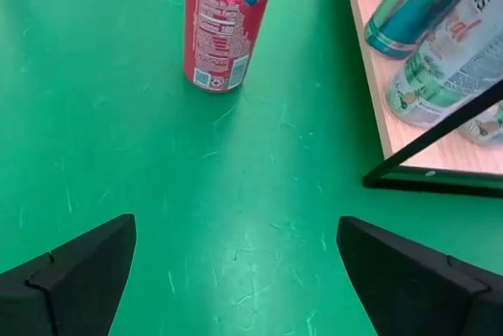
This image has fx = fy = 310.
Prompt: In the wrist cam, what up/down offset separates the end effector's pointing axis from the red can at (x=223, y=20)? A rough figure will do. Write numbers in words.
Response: Up: eight centimetres.

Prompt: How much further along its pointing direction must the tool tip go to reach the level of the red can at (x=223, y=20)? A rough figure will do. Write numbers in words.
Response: Seventeen centimetres.

